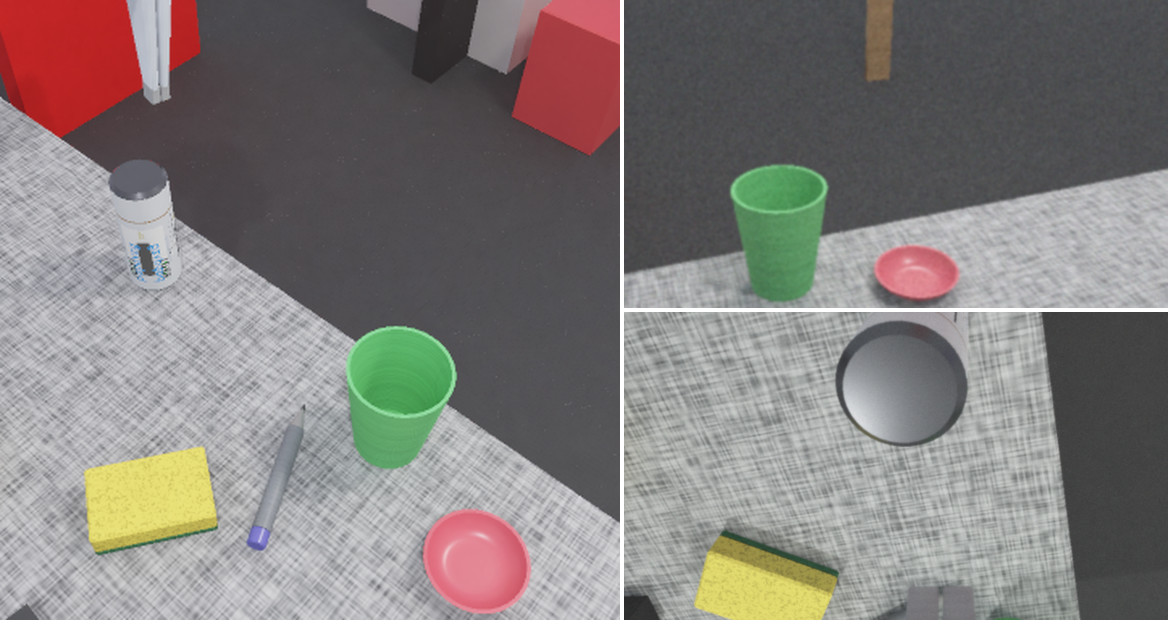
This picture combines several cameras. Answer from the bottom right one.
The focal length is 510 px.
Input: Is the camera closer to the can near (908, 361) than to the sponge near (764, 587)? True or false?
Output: true
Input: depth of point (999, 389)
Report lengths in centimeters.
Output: 33.5
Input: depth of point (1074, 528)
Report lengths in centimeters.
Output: 127.6
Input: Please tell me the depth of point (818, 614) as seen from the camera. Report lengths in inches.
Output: 16.5
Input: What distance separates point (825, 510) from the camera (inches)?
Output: 15.8
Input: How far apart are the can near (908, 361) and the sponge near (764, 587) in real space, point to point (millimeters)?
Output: 276
